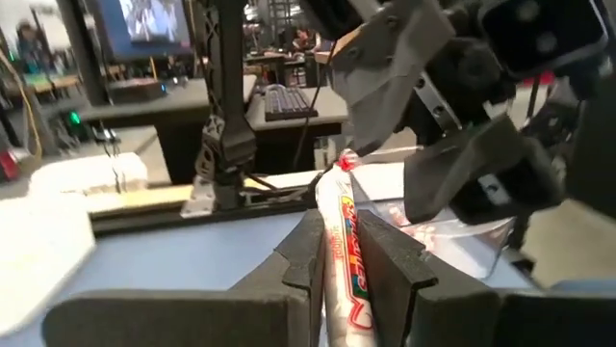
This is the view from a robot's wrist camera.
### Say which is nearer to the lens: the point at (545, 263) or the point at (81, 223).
the point at (81, 223)

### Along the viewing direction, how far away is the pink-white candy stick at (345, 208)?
roughly 0.102 metres

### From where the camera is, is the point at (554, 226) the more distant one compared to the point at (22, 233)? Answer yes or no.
yes

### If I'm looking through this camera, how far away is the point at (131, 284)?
roughly 0.407 metres

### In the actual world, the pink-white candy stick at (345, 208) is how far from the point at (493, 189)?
roughly 0.138 metres

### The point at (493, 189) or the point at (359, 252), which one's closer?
the point at (359, 252)

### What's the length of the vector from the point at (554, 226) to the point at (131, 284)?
roughly 2.193 metres

